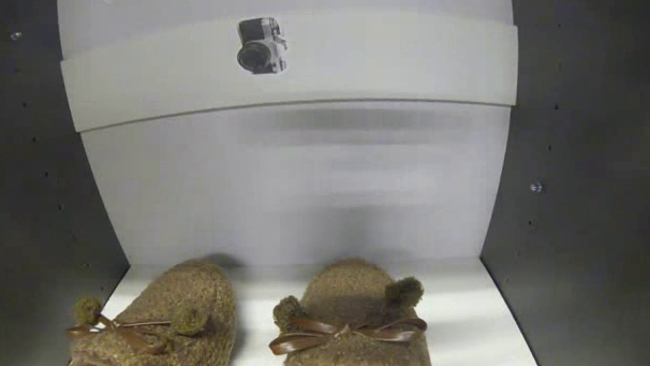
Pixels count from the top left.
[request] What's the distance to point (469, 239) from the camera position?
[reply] approx. 28.2 centimeters
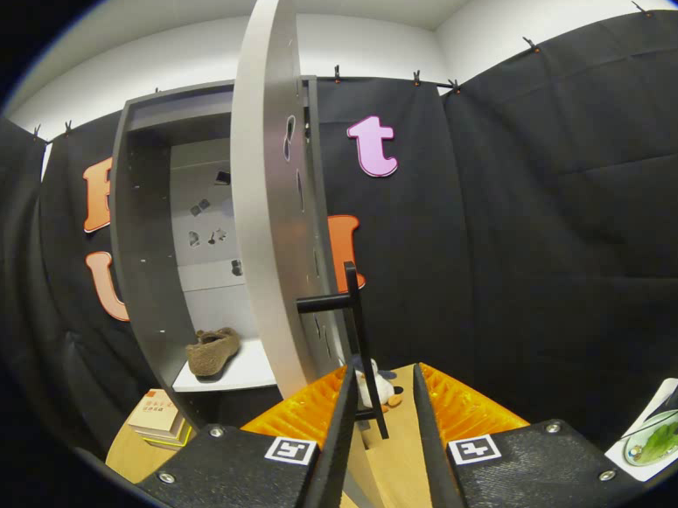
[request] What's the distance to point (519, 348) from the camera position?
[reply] approx. 91.3 centimeters
